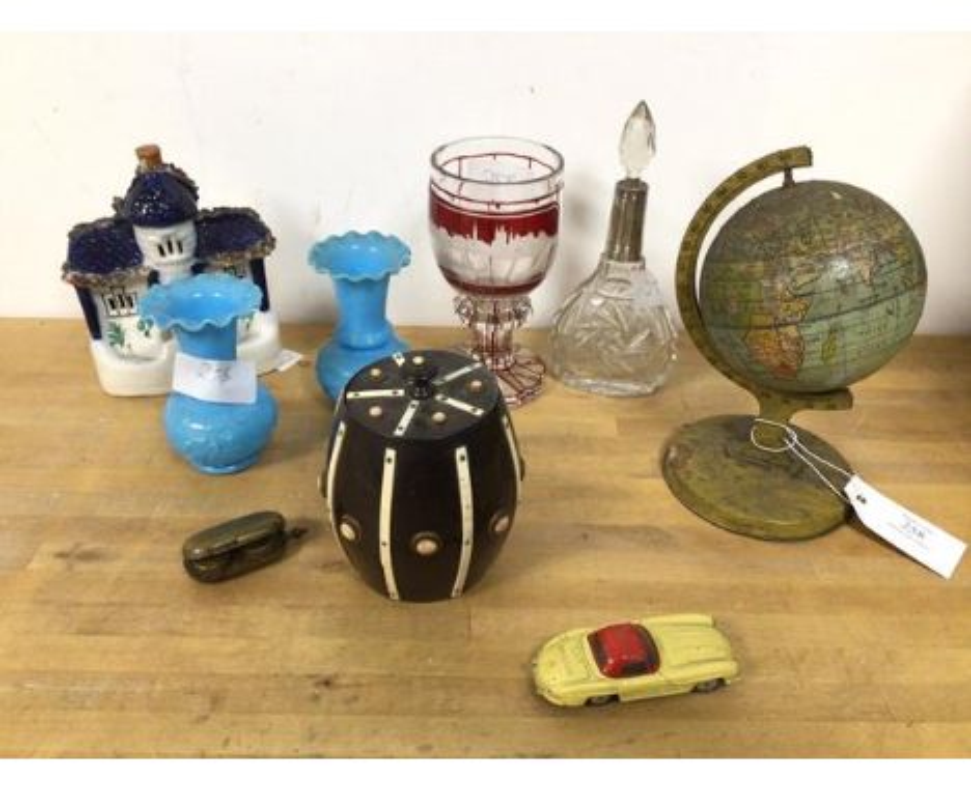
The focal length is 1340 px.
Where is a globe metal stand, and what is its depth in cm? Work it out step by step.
Location: (725, 438)
Edges: (725, 181), (762, 538)
Size in the image = √((762 − 725)² + (538 − 181)²) = 359 px
Actual size ≈ 19.8 cm
Depth = focal length × actual size / size in the image = 1340 × 19.8 / 359 = 73.9 cm
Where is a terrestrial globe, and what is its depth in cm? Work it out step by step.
Location: (789, 338)
Edges: (743, 529), (810, 152)
Size in the image = √((810 − 743)² + (529 − 152)²) = 383 px
Actual size ≈ 19.6 cm
Depth = focal length × actual size / size in the image = 1340 × 19.6 / 383 = 68.6 cm
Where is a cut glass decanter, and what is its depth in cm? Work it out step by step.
Location: (619, 295)
Edges: (606, 394), (644, 102)
Size in the image = √((644 − 606)² + (394 − 102)²) = 294 px
Actual size ≈ 18.4 cm
Depth = focal length × actual size / size in the image = 1340 × 18.4 / 294 = 83.9 cm
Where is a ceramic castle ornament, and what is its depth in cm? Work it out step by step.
Location: (162, 258)
Edges: (113, 394), (196, 187)
Size in the image = √((196 − 113)² + (394 − 187)²) = 223 px
Actual size ≈ 13.0 cm
Depth = focal length × actual size / size in the image = 1340 × 13.0 / 223 = 78.1 cm
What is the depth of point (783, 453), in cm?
76.2
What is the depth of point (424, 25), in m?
0.794
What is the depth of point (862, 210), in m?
0.673
